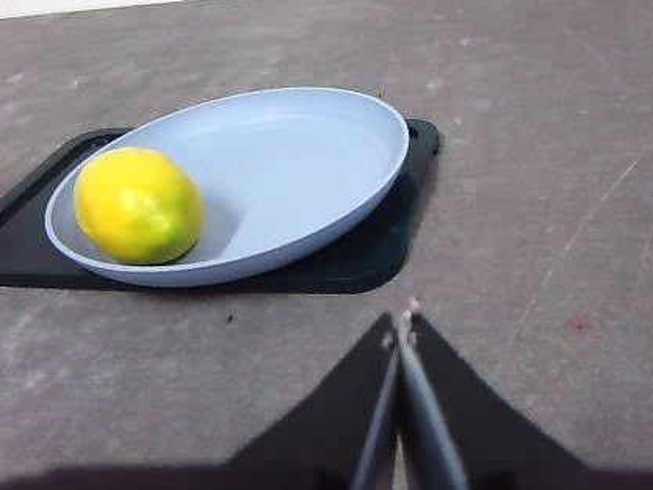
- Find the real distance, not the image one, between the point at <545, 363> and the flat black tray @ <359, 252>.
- About 11.1 centimeters
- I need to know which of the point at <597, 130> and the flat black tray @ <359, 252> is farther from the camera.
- The point at <597, 130>
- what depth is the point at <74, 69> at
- About 68.8 centimeters
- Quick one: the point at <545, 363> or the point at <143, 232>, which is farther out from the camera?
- The point at <143, 232>
